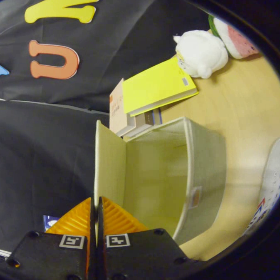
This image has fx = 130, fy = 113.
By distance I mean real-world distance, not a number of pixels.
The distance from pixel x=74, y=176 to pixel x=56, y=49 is 92.7 centimetres.
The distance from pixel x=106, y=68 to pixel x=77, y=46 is 18.1 centimetres.
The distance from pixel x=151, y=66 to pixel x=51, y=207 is 124.1 centimetres.
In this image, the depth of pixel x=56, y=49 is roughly 32.9 centimetres.
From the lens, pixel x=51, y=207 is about 74.2 centimetres away.
